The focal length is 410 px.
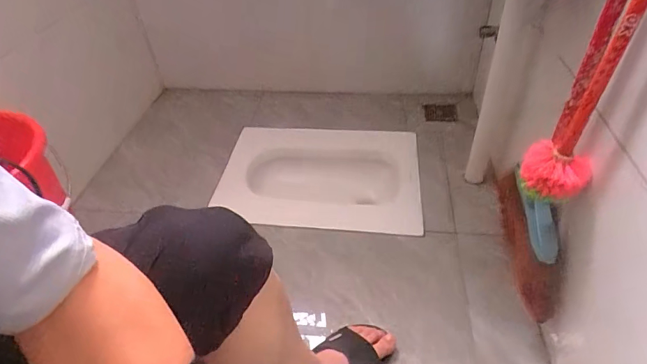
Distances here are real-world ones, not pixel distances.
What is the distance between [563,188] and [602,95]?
0.142 metres

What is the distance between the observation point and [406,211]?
3.367 ft

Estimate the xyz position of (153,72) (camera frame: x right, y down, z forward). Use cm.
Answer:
(-55.3, -35.5, 134.0)

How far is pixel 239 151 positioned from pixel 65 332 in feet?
3.600

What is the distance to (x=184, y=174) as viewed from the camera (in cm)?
127.2

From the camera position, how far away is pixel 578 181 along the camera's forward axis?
2.020 feet

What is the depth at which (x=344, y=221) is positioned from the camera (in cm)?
102.5

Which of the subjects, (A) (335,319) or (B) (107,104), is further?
(B) (107,104)

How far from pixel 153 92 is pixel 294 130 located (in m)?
0.524

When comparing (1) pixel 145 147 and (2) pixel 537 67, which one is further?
(1) pixel 145 147

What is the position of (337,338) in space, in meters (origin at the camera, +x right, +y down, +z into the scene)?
(0.025, 0.292, 0.769)

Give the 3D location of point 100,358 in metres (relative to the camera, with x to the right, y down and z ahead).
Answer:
(-0.141, 0.111, 0.260)

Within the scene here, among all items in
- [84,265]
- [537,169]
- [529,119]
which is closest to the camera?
[84,265]

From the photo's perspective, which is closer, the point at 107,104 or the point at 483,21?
the point at 483,21

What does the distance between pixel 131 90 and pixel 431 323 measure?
1131 mm

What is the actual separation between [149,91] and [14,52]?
1.224 ft

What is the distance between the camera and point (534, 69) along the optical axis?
35.23 inches

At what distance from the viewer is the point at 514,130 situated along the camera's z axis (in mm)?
1025

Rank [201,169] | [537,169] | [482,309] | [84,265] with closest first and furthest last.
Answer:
[84,265]
[537,169]
[482,309]
[201,169]

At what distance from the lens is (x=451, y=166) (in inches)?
45.09

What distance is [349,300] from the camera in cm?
84.4

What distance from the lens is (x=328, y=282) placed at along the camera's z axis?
87.9cm

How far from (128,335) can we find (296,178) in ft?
3.179
